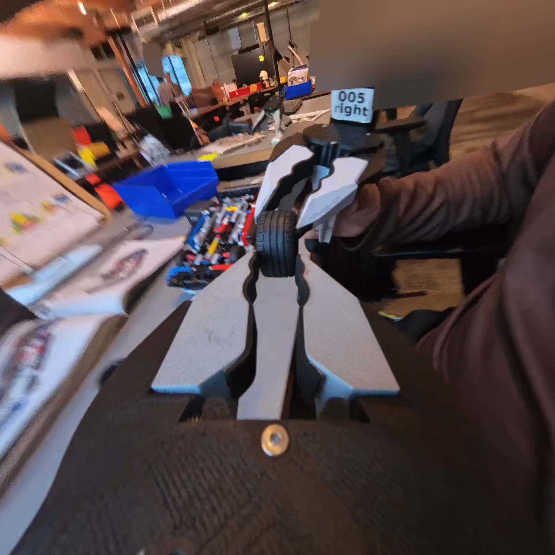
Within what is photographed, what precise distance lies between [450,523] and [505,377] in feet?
0.653

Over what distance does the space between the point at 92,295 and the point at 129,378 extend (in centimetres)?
45.1

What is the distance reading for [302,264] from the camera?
119 millimetres

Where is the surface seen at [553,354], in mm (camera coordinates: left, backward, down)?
(-180, -152, 50)

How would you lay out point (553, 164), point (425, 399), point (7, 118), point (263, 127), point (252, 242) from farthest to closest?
point (7, 118) > point (263, 127) > point (252, 242) > point (553, 164) > point (425, 399)

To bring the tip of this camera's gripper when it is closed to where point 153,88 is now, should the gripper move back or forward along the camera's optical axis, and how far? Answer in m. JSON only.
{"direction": "forward", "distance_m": 4.292}

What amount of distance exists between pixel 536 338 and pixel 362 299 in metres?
1.039

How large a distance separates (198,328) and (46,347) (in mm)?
423

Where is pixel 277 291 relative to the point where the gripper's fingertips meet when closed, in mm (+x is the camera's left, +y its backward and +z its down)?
(-1, -214, 37)

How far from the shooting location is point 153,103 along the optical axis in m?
4.446

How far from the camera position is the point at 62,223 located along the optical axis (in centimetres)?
56.1

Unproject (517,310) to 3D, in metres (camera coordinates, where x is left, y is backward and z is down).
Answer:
(-0.188, -0.183, 0.026)

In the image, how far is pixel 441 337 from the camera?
246mm

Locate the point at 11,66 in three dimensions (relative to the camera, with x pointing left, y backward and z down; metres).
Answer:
(4.999, -4.379, -3.977)

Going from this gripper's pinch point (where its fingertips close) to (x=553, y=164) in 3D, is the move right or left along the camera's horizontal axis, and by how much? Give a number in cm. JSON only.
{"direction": "right", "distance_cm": 23.5}

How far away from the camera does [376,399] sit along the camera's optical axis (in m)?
0.061

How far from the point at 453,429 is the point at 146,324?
412 mm

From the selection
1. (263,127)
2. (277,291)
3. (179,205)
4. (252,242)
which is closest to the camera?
(277,291)

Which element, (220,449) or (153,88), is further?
(153,88)

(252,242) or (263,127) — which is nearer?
(252,242)

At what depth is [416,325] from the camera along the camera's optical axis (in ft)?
1.102

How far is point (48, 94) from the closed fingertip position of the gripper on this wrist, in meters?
2.346

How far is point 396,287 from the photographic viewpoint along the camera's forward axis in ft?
3.730

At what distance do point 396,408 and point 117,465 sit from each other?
64 mm

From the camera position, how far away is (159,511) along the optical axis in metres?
0.041

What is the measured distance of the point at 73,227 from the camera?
0.571 meters

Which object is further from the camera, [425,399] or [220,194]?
[220,194]
